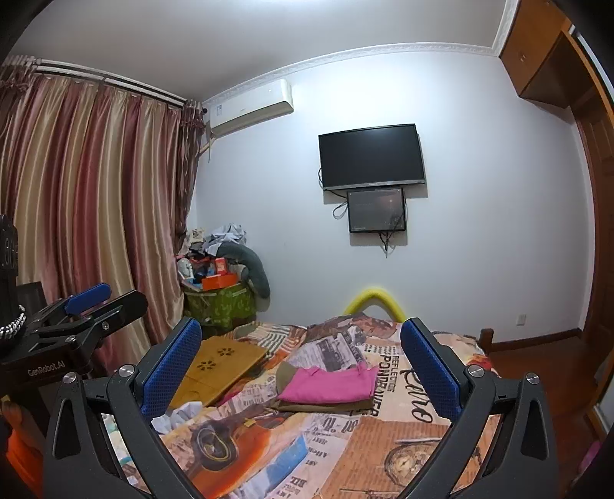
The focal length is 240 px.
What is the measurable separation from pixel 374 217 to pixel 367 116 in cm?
78.9

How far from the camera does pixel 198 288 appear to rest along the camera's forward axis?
1642mm

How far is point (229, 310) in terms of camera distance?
168.3 cm

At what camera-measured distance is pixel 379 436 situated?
39.6cm

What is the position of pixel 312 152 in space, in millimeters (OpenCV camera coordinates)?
(92, -792, 1722)

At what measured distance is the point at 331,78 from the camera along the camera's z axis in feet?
5.139

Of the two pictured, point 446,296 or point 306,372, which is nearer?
point 306,372

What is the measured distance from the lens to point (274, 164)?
6.103ft

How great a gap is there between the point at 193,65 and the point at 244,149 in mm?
963

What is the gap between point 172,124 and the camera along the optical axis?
183.0cm

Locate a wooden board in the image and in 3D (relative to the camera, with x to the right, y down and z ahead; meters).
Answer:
[222, 365], at (-0.315, 0.446, 0.849)

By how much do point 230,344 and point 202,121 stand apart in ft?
7.403

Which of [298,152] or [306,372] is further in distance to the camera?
[298,152]

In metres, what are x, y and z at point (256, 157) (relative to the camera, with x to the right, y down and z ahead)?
(-0.378, -0.850, 1.923)

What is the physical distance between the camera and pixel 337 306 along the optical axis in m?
1.773

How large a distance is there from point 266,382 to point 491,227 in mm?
1668

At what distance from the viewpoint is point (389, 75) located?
4.533 feet
